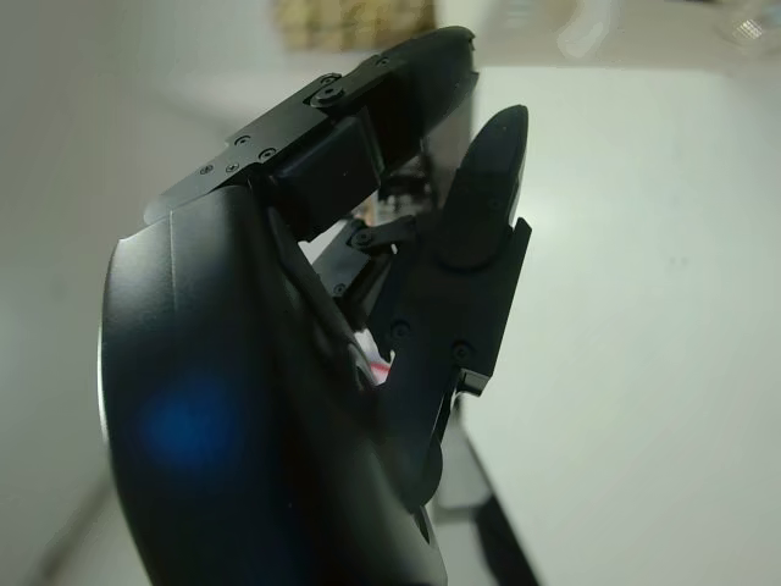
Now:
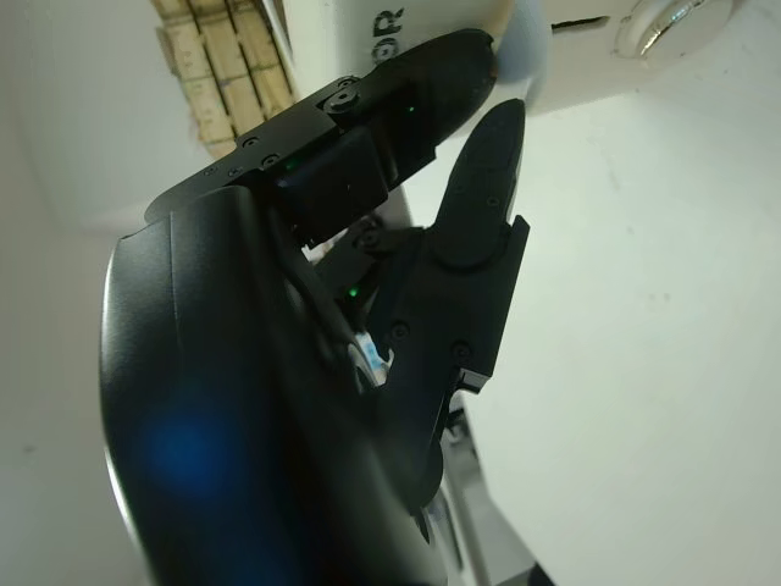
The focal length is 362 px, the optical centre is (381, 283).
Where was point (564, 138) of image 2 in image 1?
[644, 97]
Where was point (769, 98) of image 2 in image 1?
out of view
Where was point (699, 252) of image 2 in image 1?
[734, 219]
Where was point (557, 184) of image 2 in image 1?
[625, 142]
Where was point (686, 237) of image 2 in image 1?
[726, 205]
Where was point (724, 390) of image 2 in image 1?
[719, 344]
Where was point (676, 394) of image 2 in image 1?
[677, 346]
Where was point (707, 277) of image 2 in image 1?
[734, 243]
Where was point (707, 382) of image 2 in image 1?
[706, 337]
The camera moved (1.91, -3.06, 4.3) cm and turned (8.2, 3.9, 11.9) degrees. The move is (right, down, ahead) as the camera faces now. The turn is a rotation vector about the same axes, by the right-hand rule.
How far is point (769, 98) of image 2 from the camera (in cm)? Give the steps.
Match in image 1: out of view, so can't triangulate
Estimated depth ~ 13.4 cm
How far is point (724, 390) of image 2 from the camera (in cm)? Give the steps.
Match in image 1: (719, 344)
Lens distortion: small
With the camera's turn undone = (719, 344) rotated by (-8.2, -3.9, -11.9) degrees = (692, 326)
Disparity in y = 326 - 390 = -64 px
Pixels from centre = 326 - 283 = 43 px
Depth = (focal length * move down - pixels from centre * move ahead) / disparity = (362 * (-3.06) - 43 * 4.3) / (-64) = (-1107.72 - 184.9) / (-64) = -1292.62 / (-64) = 20.2 cm
